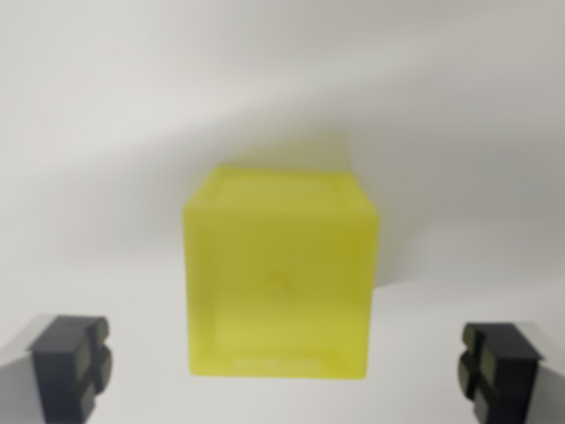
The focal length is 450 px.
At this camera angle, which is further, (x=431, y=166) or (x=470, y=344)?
(x=431, y=166)

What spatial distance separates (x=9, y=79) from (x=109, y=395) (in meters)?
0.133

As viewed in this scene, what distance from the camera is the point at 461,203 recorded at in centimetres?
17.3

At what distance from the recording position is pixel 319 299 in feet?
0.413

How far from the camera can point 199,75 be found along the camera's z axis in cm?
16.0

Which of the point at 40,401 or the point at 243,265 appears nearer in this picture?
the point at 40,401

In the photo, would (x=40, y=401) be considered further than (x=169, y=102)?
No

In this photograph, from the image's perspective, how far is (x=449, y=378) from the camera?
0.193 metres

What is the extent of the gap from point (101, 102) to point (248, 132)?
0.176ft

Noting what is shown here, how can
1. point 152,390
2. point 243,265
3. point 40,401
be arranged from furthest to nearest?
point 152,390 → point 243,265 → point 40,401

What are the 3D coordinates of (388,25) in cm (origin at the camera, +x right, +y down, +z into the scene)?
(3.4, -6.5, 15.5)

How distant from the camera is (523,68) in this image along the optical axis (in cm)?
15.9

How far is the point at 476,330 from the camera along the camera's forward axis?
103mm

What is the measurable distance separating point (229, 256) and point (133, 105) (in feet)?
0.251

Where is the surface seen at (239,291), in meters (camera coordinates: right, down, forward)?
(-0.014, 0.022, 0.125)

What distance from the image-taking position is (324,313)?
12.7 cm

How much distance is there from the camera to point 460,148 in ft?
0.547

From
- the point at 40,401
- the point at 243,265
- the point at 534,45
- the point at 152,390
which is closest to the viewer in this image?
the point at 40,401

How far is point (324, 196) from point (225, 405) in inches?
4.50

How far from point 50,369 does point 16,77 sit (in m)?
0.119

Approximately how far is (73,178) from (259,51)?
0.277 feet

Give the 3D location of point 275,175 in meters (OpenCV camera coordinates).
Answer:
(-0.005, -0.014, 0.165)

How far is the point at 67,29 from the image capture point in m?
0.156
